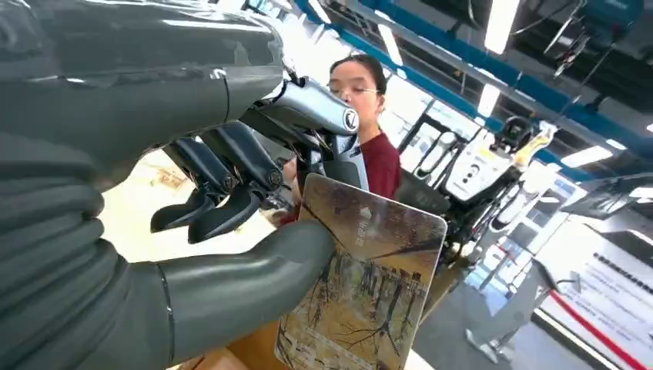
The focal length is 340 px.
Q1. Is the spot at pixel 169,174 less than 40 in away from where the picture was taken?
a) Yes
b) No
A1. a) Yes

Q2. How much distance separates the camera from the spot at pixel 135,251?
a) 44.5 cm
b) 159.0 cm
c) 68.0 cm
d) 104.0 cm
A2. a) 44.5 cm

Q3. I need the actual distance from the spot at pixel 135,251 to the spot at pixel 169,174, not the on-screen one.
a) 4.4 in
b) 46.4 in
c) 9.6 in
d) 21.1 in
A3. c) 9.6 in

